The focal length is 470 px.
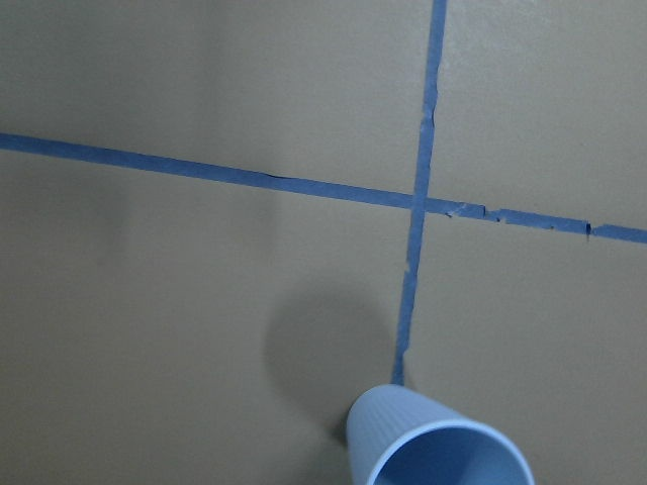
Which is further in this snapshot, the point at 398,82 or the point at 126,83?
the point at 398,82

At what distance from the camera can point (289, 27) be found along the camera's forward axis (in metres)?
0.310

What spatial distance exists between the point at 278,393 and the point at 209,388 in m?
0.044

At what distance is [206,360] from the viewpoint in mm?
300

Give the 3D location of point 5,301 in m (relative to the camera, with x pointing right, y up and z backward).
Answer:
(-0.194, -0.034, -0.285)

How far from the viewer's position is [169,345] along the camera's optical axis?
0.297 meters

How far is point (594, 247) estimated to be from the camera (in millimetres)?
336

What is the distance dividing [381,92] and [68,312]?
24.6 cm

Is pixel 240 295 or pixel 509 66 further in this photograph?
pixel 509 66

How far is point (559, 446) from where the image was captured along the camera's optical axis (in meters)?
0.331

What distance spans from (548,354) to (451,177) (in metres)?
0.142

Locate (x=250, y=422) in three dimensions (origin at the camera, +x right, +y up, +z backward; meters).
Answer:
(-0.048, -0.115, -0.303)

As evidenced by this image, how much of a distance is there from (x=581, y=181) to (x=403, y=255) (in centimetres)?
14.1

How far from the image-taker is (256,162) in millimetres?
306

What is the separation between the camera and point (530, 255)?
33.0 centimetres

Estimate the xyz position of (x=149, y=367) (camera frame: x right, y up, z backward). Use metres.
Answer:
(-0.110, -0.077, -0.296)

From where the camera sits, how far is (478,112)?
0.326 meters

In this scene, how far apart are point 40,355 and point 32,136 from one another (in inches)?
5.29

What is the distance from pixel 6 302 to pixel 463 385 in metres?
0.298

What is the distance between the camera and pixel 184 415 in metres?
0.298

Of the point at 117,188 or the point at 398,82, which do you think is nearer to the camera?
the point at 117,188
